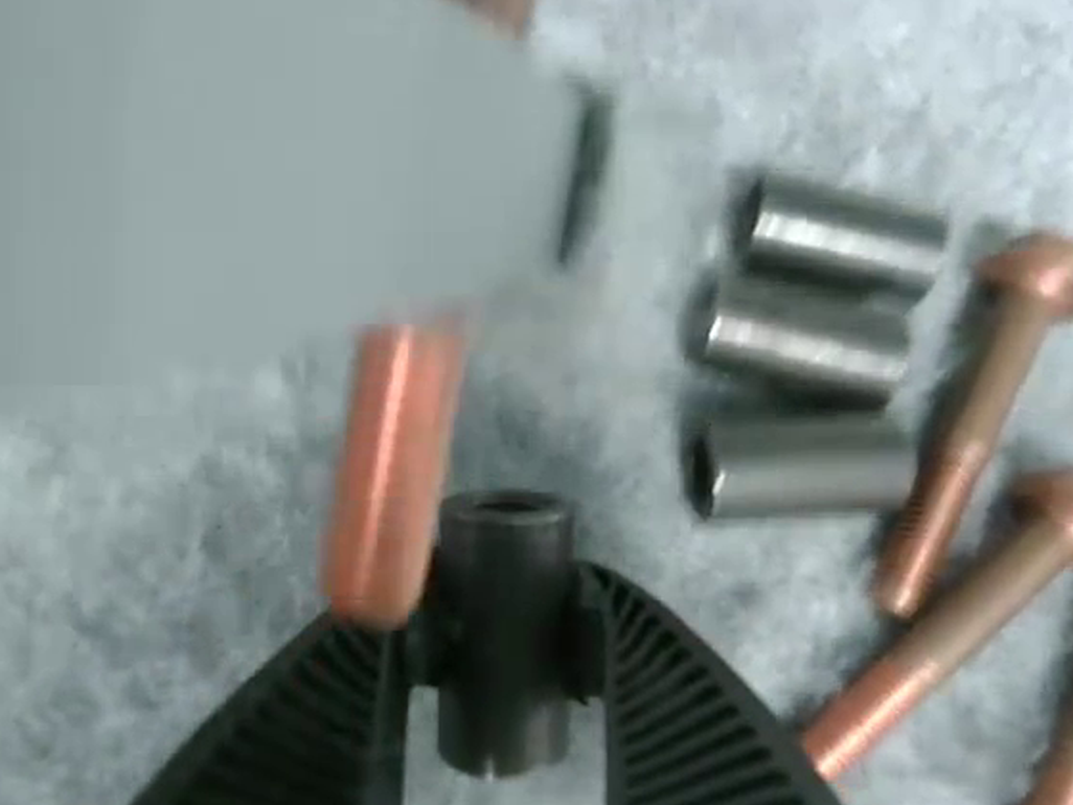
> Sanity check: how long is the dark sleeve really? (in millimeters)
A ruler laid along the dark sleeve would read about 37 mm.
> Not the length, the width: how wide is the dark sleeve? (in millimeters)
The physical width of the dark sleeve comes out to 23 mm.
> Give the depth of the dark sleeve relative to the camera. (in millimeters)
The dark sleeve has a depth from the camera of 112 mm.
